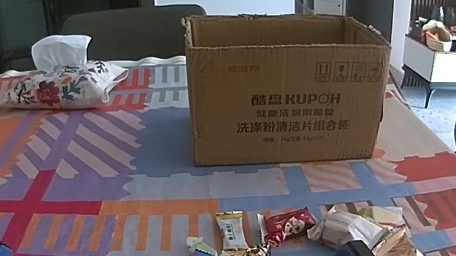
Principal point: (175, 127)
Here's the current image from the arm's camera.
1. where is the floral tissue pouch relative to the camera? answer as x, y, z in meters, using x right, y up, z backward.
(-0.190, 0.077, -0.630)
